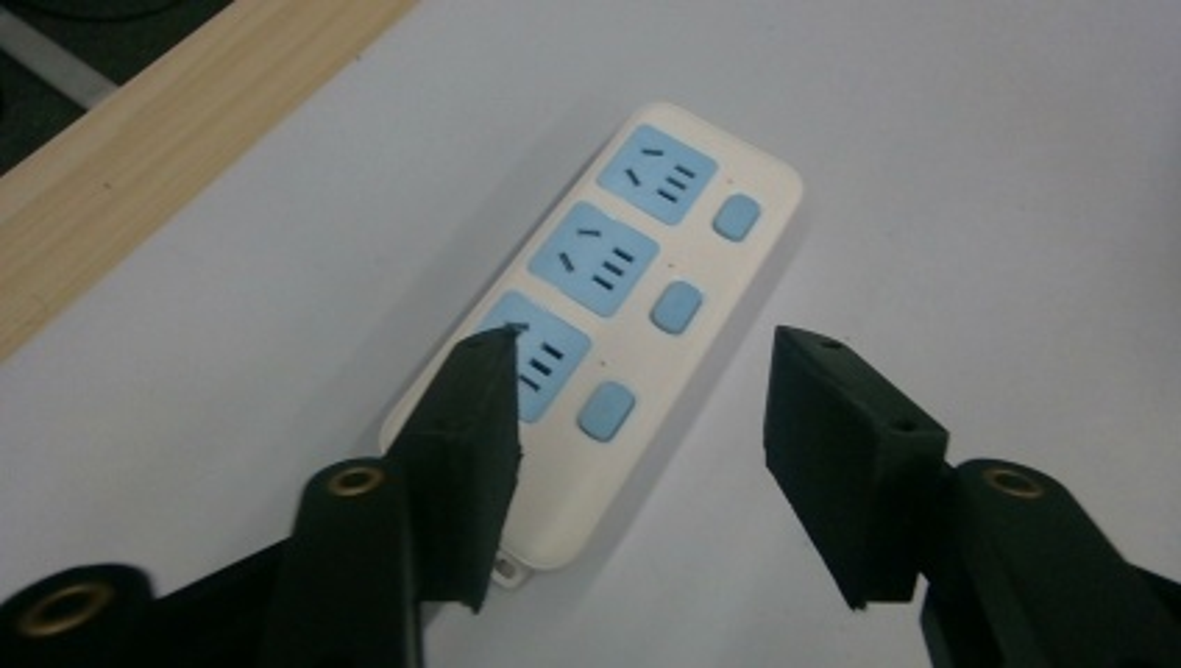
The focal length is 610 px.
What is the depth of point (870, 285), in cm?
23.8
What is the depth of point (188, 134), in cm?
27.8
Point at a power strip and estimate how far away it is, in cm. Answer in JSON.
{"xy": [622, 288], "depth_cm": 20.1}
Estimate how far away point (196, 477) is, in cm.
20.4
